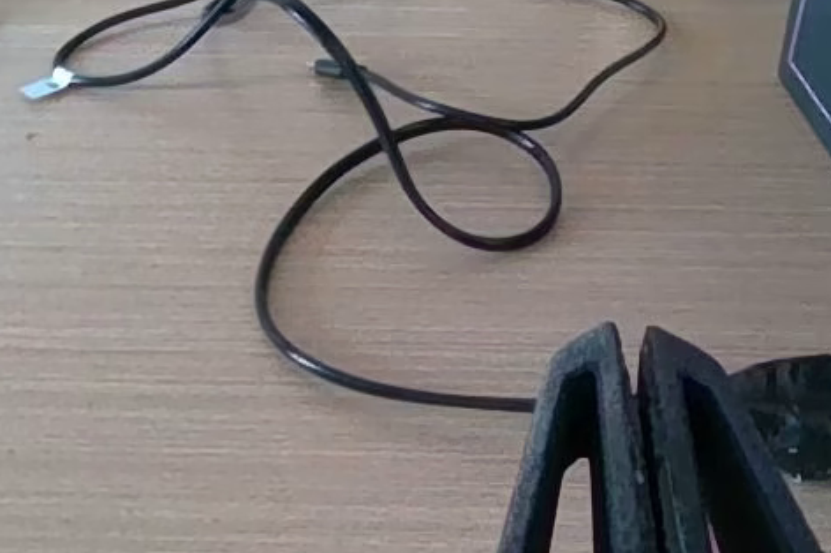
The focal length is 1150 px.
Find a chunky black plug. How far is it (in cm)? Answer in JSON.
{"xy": [816, 416], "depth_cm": 28.1}
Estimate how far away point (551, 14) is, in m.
0.44
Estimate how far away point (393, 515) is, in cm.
28.2
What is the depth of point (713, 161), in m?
0.38
